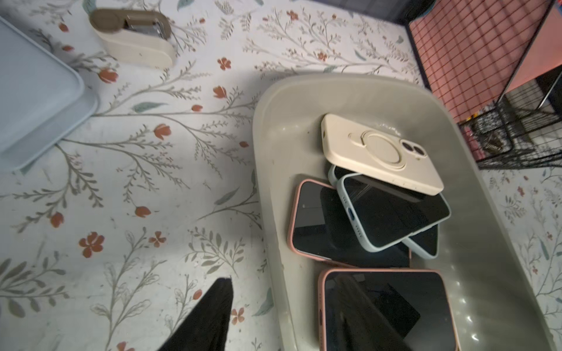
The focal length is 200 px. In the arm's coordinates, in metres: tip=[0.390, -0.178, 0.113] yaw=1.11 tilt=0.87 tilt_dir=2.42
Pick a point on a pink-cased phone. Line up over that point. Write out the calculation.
Pink-cased phone: at (328, 271)
Going straight down, the gripper lands at: (250, 271)
Gap right in the picture ≈ 0.066 m
Gap up in the picture ≈ 0.000 m
Picture right, in the arm's axes = (cos(yaw), sin(yaw)) = (cos(1.11), sin(1.11)) = (0.445, 0.896)
Picture up, in the arm's axes = (-sin(yaw), cos(yaw)) = (-0.896, 0.445)
Move = gap right × picture right + gap up × picture up = 0.066 × (0.445, 0.896) + 0.000 × (-0.896, 0.445) = (0.029, 0.059) m
Target = tip + move = (0.390, -0.178) + (0.029, 0.059) = (0.419, -0.119) m
Length of the move = √(0.029² + 0.059²) = 0.066 m
Lined up before moving (within 0.02 m)? 0.066 ≥ 0.02, so no
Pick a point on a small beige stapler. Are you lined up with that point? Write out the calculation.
Small beige stapler: at (133, 32)
Going straight down, the gripper lands at: (250, 271)
Gap right in the picture ≈ -0.126 m
Gap up in the picture ≈ 0.201 m
Picture right, in the arm's axes = (cos(yaw), sin(yaw)) = (cos(1.11), sin(1.11)) = (0.445, 0.896)
Picture up, in the arm's axes = (-sin(yaw), cos(yaw)) = (-0.896, 0.445)
Move = gap right × picture right + gap up × picture up = -0.126 × (0.445, 0.896) + 0.201 × (-0.896, 0.445) = (-0.236, -0.023) m
Target = tip + move = (0.390, -0.178) + (-0.236, -0.023) = (0.154, -0.201) m
Length of the move = √((-0.236)² + (-0.023)²) = 0.237 m
Lined up (within 0.02 m)? 0.237 ≥ 0.02, so no
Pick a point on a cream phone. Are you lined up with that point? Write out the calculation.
Cream phone: at (361, 149)
Going straight down, the gripper lands at: (250, 271)
Gap right in the picture ≈ 0.114 m
Gap up in the picture ≈ 0.116 m
Picture right, in the arm's axes = (cos(yaw), sin(yaw)) = (cos(1.11), sin(1.11)) = (0.445, 0.896)
Picture up, in the arm's axes = (-sin(yaw), cos(yaw)) = (-0.896, 0.445)
Move = gap right × picture right + gap up × picture up = 0.114 × (0.445, 0.896) + 0.116 × (-0.896, 0.445) = (-0.053, 0.154) m
Target = tip + move = (0.390, -0.178) + (-0.053, 0.154) = (0.337, -0.024) m
Length of the move = √((-0.053)² + 0.154²) = 0.163 m
Lined up (within 0.02 m)? 0.163 ≥ 0.02, so no
